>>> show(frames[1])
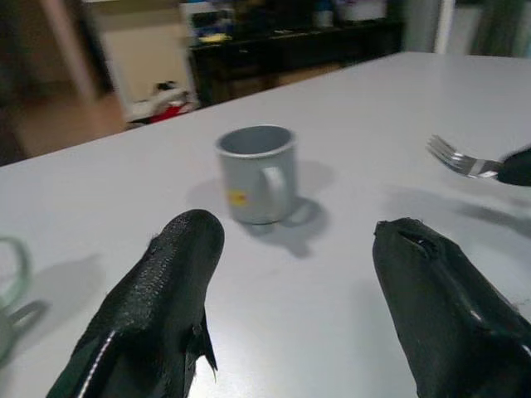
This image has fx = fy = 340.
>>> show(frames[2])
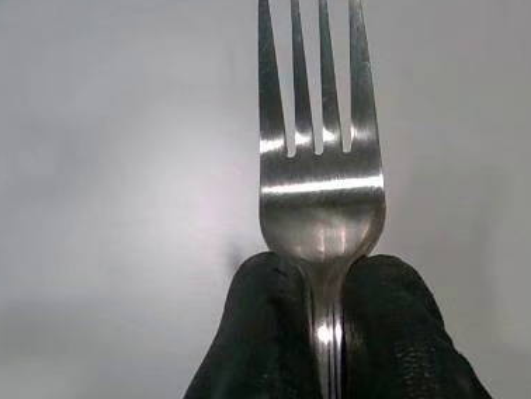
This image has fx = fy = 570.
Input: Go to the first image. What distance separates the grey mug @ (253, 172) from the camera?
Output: 30.4 centimeters
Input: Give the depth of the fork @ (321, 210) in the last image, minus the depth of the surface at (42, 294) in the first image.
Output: -18.1 centimeters
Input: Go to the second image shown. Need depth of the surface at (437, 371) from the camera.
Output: 6.4 centimeters
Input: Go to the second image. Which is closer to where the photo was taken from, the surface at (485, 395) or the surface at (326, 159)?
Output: the surface at (485, 395)
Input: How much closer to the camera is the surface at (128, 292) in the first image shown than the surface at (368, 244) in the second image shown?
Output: 4.0 centimeters
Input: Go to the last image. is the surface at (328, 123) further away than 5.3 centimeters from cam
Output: yes
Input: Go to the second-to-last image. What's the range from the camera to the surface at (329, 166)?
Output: 43.8 centimeters
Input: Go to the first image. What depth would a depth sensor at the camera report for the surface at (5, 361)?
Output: 23.5 centimeters
